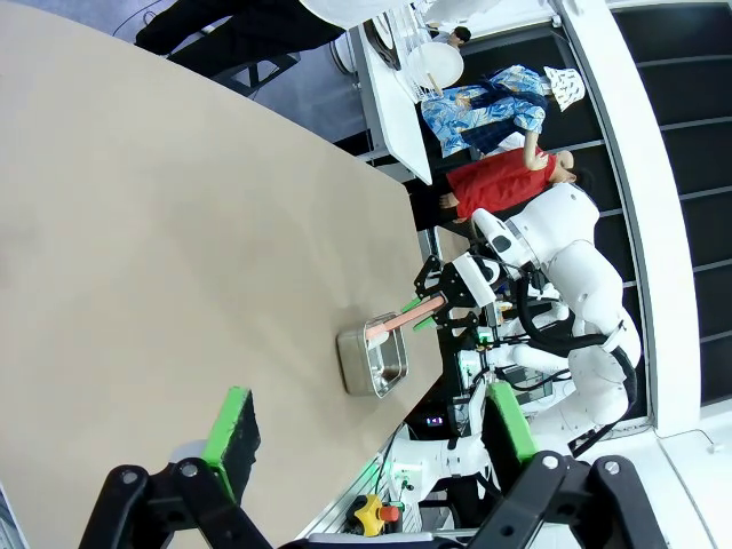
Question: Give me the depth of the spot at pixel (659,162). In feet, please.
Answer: That's 10.3 feet.

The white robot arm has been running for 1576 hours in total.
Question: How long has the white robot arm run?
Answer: 1576 hours

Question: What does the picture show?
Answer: A white robot arm holds a pinkish-orange stick-like object over a metal container on a beige table, with people in the background.

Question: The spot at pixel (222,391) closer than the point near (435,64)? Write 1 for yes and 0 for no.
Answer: 1

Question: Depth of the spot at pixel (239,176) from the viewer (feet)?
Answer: It's 1.6 feet away.

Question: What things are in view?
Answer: Table, metal container, robot arm, green-tipped gripper fingers, people

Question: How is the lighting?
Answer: Bright, with some washed-out whites

